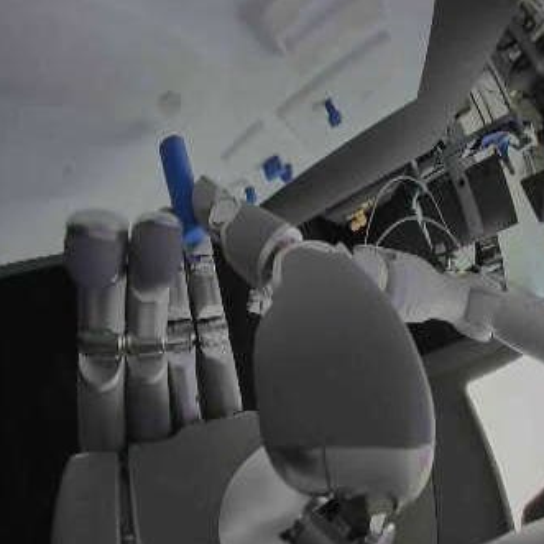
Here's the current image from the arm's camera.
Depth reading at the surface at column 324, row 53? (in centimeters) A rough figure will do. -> 13 cm.
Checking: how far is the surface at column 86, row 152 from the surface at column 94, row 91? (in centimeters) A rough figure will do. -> 4 cm.
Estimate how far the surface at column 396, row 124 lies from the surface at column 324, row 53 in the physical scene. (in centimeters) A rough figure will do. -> 24 cm.
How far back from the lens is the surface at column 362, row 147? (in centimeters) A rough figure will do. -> 35 cm.
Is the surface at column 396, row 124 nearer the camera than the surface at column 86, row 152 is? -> No.
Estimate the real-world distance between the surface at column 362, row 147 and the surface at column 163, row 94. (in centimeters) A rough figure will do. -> 34 cm.
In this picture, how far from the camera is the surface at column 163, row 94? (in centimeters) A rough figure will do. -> 11 cm.
